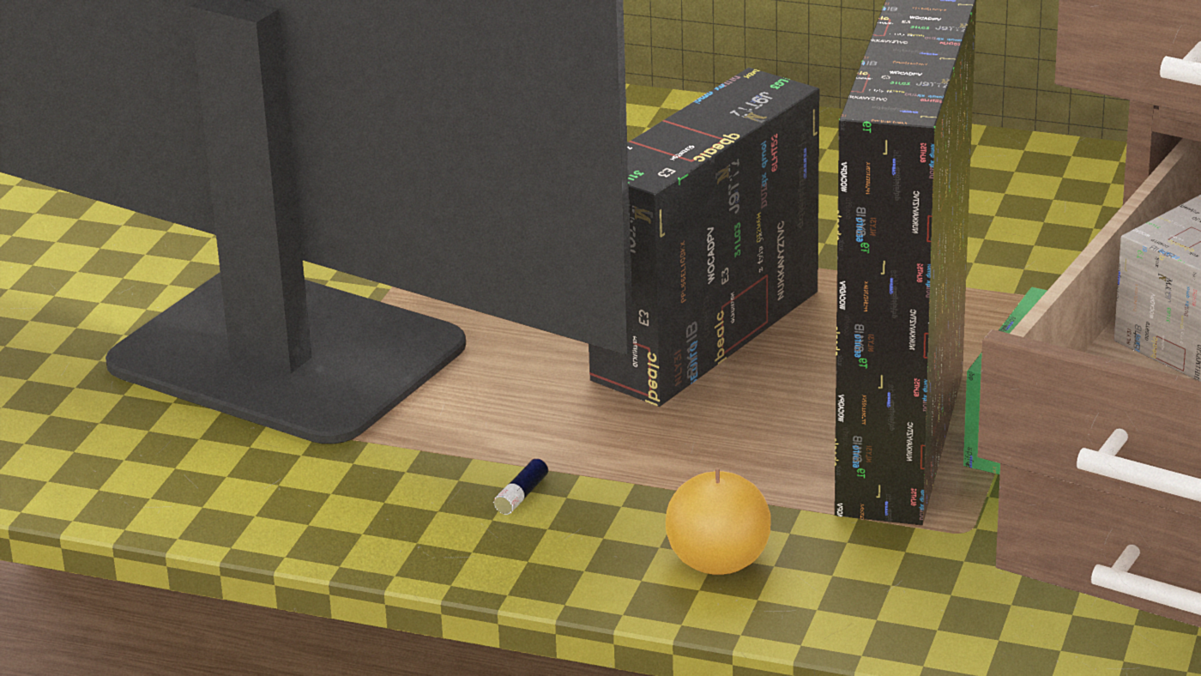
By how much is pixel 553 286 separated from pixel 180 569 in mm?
305

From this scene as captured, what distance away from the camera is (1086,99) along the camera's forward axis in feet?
7.966

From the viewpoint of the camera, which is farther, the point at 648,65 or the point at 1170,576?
the point at 648,65

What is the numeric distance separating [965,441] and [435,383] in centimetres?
38.0

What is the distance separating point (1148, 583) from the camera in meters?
1.580

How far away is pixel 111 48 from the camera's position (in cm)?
205.9

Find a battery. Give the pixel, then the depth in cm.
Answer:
(521, 486), 193.5 cm

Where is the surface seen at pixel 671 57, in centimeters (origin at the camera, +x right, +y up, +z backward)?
(6.1, 24.1, -253.3)

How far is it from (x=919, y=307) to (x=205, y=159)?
540 millimetres

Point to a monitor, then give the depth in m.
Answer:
[338,177], 1.997 m

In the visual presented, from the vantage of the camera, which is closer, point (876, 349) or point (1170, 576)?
point (1170, 576)

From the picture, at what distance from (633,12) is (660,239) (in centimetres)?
58.8

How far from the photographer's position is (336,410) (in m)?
2.028

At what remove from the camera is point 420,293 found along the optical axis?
2.006m

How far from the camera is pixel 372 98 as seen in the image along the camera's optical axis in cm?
194.7

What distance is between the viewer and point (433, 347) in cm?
209.7

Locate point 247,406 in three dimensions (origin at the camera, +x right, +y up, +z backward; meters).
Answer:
(-0.244, -0.047, -2.037)

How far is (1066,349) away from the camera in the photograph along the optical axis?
1.548 m

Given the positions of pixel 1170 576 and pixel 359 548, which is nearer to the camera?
pixel 1170 576
